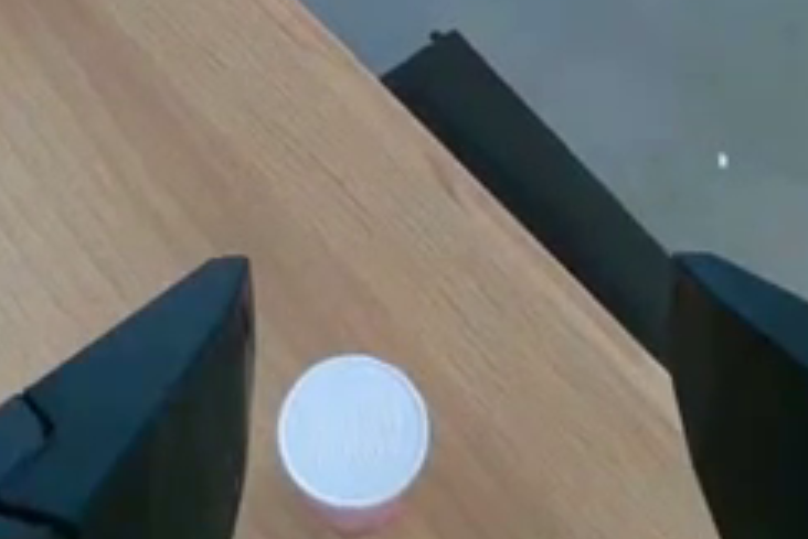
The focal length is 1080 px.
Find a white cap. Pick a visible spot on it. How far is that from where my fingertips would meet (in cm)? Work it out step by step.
Where the fingertips would meet: at (482, 297), depth ≈ 10.9 cm
White cap: at (355, 434), depth ≈ 18.5 cm
Ahead = object depth - fingertip depth = 18.5 - 10.9 = 7.6 cm
Right of the fingertips ≈ -1.4 cm
Down from the fingertips ≈ 3.7 cm
Distance = sqrt(ahead^2 + right^2 + down^2) = sqrt(7.6^2 + (-1.4)^2 + 3.7^2) = 8.6 cm
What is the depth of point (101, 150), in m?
0.275
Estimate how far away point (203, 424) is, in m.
0.084
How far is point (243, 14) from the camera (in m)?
0.294
